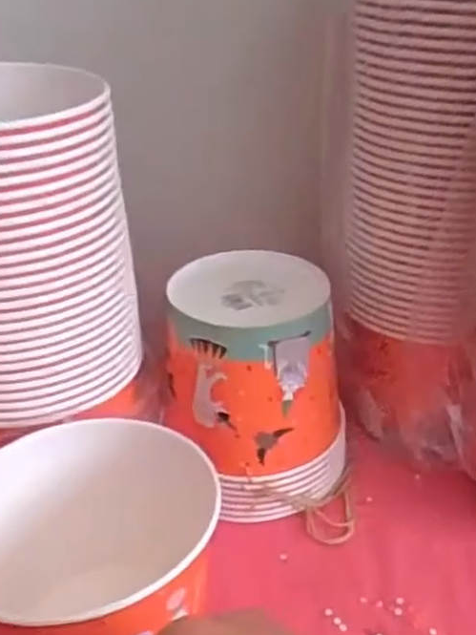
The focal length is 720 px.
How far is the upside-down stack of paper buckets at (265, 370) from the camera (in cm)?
60.0
